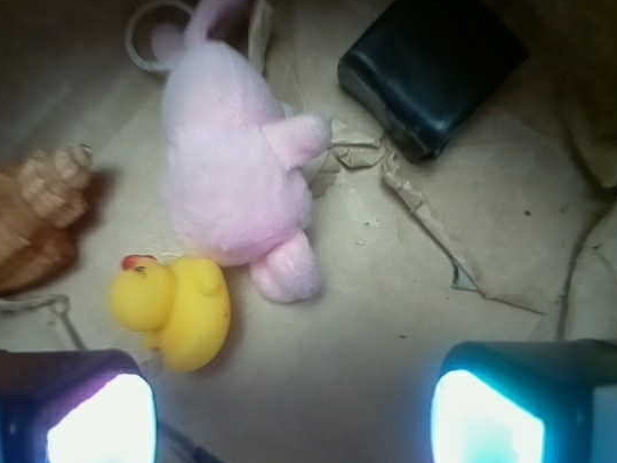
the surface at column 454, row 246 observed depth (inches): 5
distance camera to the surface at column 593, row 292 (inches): 5
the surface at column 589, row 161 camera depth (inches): 5
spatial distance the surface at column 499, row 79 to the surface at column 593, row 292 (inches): 3
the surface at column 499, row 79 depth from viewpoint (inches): 5
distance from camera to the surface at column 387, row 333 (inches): 5
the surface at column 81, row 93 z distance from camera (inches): 5
